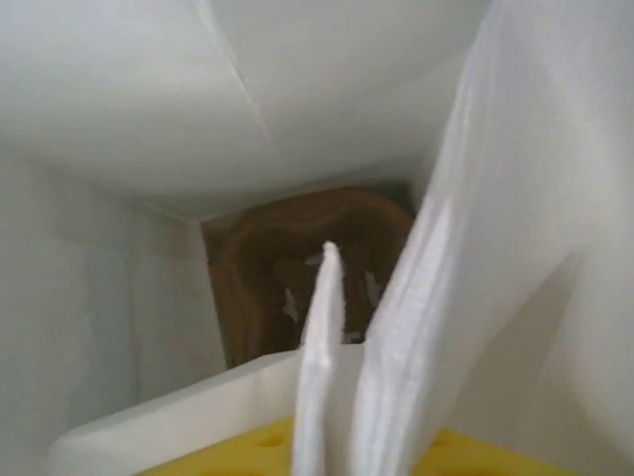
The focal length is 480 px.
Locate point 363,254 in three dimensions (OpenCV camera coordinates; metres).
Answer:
(0.027, 0.010, 0.269)

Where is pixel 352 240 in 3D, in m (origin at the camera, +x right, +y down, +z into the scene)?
(0.020, 0.002, 0.264)

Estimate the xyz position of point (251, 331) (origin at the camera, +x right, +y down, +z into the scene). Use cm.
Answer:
(-3.3, 4.7, 23.9)

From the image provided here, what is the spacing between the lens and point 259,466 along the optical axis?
0.069 meters

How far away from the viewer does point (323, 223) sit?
0.240 metres

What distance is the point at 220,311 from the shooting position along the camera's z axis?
23.4cm

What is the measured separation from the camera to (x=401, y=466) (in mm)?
59

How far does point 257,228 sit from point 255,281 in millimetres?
29

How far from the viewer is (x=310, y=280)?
0.271 m

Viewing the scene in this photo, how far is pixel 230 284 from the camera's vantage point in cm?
23.7

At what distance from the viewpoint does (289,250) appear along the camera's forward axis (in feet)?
0.849

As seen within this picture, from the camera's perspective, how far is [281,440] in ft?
0.257

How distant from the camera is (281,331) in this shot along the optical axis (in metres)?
0.255

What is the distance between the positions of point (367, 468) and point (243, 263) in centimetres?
18.8
